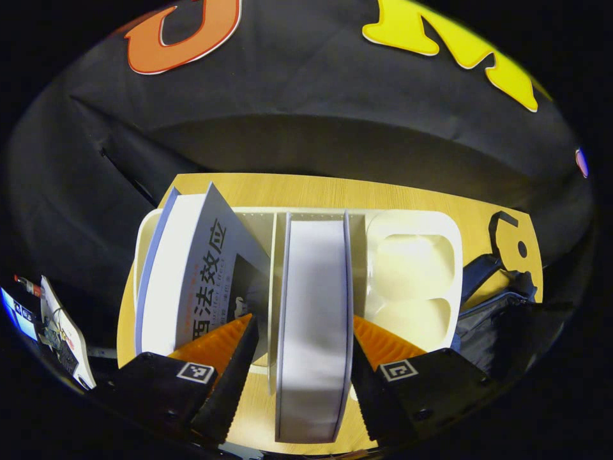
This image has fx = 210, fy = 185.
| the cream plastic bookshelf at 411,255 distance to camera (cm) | 17.5 |
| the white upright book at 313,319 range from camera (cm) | 10.4 |
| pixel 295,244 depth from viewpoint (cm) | 13.2 |
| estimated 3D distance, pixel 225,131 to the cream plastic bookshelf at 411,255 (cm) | 37.6 |
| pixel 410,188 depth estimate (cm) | 40.7 |
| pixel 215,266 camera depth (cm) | 12.8 |
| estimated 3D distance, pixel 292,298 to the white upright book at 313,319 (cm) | 1.9 |
